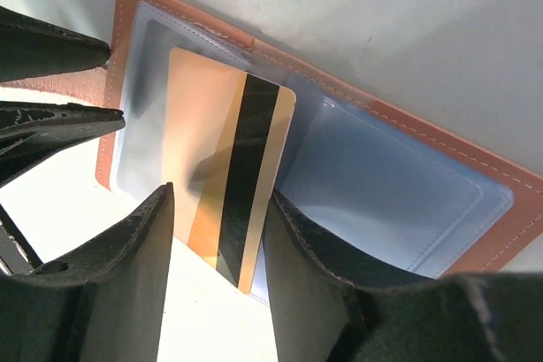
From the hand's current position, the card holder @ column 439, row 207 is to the right.
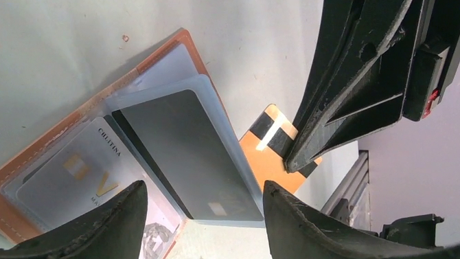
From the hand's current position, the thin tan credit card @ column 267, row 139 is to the right.
